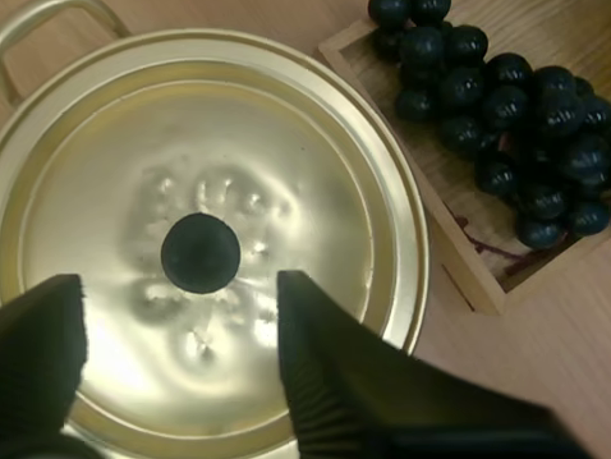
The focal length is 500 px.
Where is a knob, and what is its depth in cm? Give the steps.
Location: (200, 252)
Edge pixels: (188, 292), (213, 216)
Size in the image = sqrt((213 - 188)^2 + (292 - 216)^2) = 80 px
Physical size: about 2.5 cm
Depth = focal length * physical size / size in the image = 500 * 2.5 / 80 = 15.6 cm
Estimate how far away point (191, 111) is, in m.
0.195
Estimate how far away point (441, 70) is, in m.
0.241
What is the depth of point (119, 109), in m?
0.193
